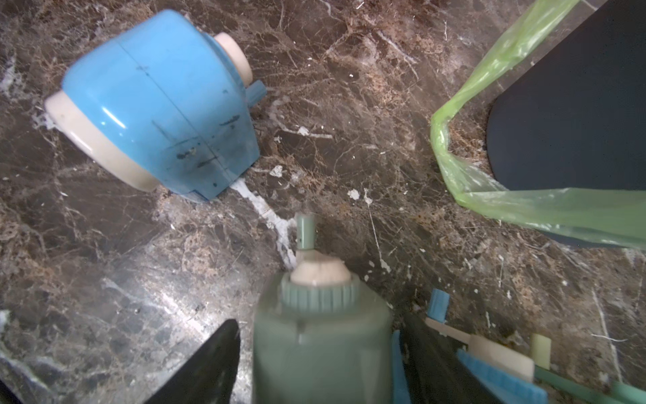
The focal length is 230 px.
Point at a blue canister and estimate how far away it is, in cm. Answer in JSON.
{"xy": [151, 105], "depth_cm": 9.0}
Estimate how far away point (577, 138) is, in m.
0.138
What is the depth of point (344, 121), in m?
0.195
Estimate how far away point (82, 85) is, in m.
0.085
